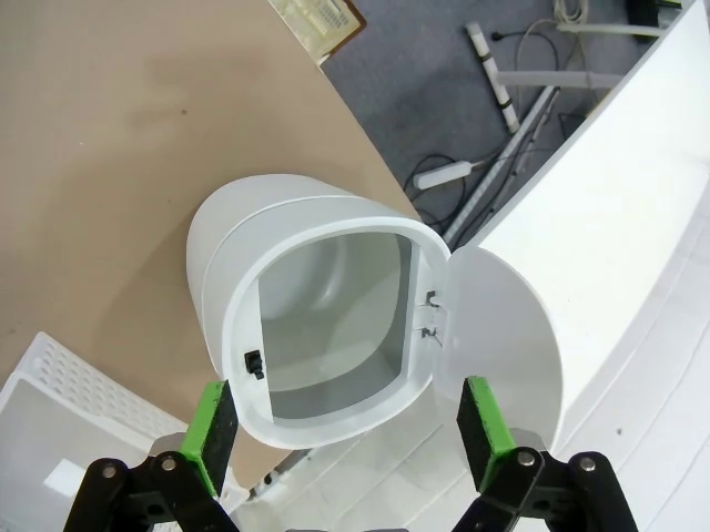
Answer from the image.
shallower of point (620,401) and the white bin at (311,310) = the white bin at (311,310)
